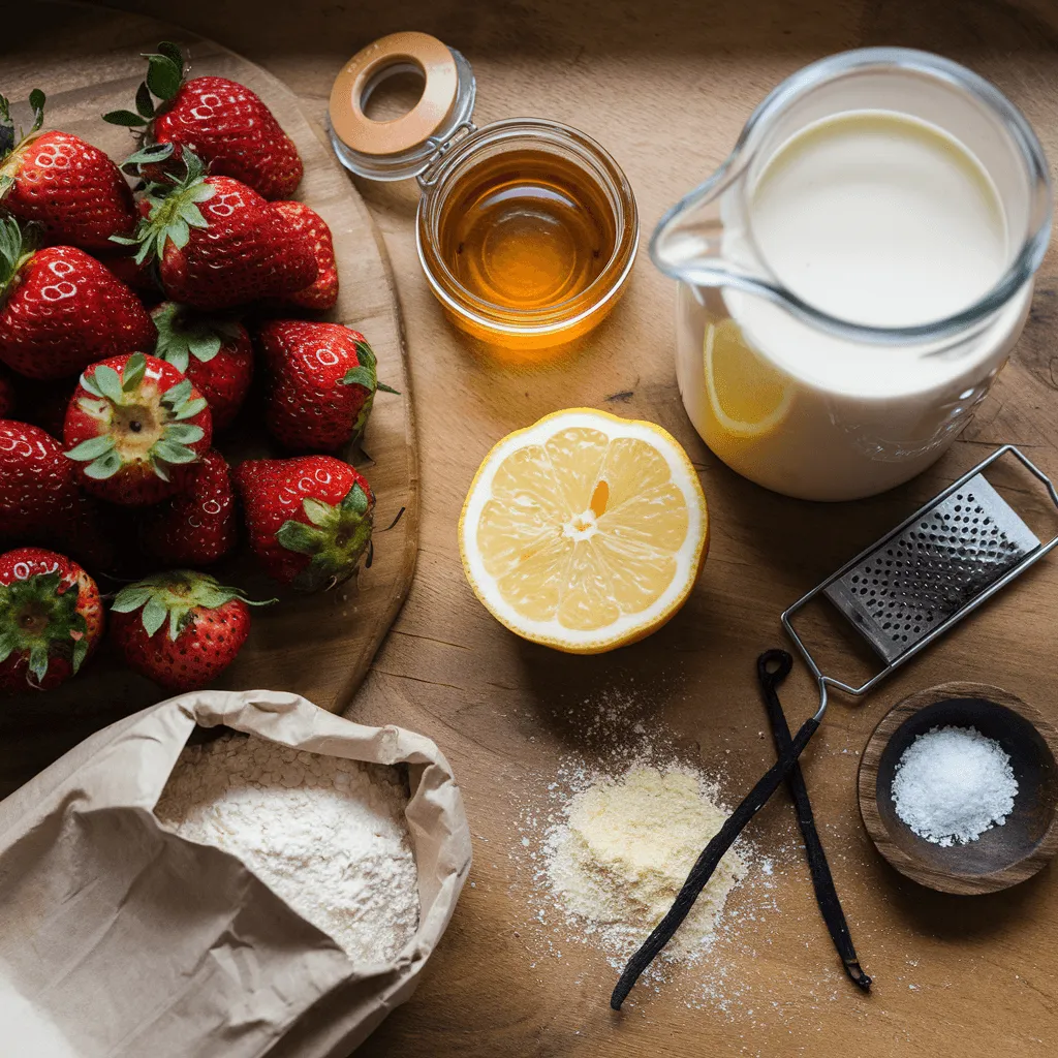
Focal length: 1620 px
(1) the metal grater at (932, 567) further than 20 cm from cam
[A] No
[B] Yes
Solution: [B]
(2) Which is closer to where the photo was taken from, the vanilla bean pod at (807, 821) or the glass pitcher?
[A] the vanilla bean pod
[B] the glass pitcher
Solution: [B]
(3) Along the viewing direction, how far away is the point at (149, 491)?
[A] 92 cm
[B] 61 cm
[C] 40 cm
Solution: [C]
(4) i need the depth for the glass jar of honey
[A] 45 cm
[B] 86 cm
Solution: [A]
